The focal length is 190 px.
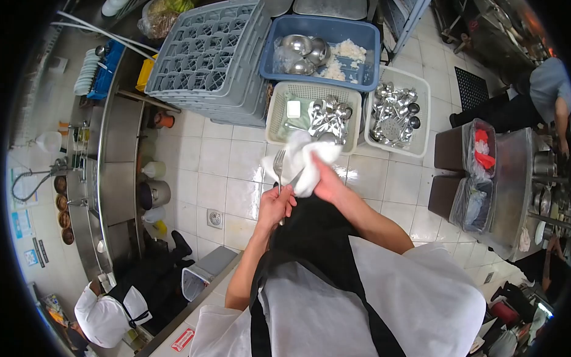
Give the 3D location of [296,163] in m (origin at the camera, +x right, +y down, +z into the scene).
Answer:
(0.030, -0.041, 0.511)

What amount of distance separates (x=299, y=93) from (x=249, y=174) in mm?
793

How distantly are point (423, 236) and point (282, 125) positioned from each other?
142.5cm

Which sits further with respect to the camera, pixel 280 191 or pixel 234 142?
pixel 234 142

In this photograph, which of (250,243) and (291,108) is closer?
(250,243)

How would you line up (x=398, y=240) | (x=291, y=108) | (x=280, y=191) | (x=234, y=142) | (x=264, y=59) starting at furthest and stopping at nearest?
(x=234, y=142) > (x=291, y=108) > (x=264, y=59) > (x=280, y=191) > (x=398, y=240)

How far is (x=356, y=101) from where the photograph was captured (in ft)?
2.413

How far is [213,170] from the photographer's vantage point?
1.549 m

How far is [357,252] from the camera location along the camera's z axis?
0.295m

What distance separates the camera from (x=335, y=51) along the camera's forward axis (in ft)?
2.689

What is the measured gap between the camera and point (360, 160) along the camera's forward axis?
1288mm

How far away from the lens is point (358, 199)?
17.28 inches

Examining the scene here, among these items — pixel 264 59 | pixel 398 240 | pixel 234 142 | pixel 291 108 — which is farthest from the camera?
pixel 234 142

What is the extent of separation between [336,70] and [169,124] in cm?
161.9

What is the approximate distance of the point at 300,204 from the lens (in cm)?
67.3

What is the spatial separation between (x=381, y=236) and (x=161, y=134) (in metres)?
2.093

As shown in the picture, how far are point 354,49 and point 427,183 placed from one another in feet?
3.671

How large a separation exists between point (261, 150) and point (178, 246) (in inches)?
53.62

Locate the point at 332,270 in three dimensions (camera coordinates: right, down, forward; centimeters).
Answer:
(6.6, 13.3, 24.3)

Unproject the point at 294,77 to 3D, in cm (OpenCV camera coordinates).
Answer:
(3.5, -44.0, 74.4)

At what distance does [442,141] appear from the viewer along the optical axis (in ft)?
3.403

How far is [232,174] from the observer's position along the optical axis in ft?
4.925

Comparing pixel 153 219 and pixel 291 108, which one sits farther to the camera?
pixel 153 219
